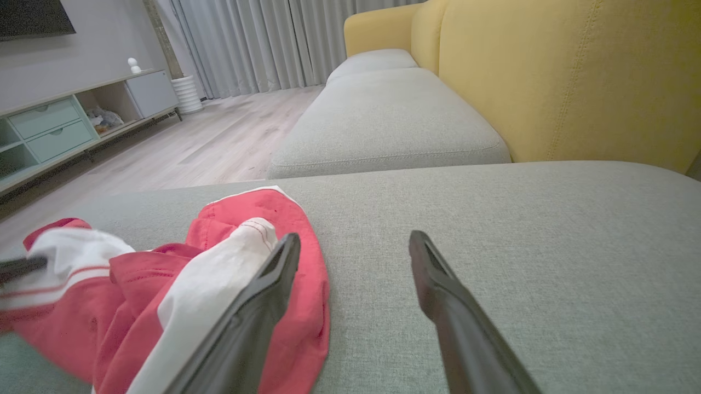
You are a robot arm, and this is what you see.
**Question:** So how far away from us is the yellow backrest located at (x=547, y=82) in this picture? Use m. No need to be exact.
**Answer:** 0.47 m

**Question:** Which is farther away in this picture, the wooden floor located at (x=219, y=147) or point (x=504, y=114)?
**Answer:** the wooden floor located at (x=219, y=147)

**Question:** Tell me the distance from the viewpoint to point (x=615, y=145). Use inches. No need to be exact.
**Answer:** 18 in

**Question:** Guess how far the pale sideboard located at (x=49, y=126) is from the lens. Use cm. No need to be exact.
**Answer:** 160 cm

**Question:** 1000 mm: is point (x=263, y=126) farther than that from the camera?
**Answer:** yes

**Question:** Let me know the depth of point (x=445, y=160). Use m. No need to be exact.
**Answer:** 0.56 m

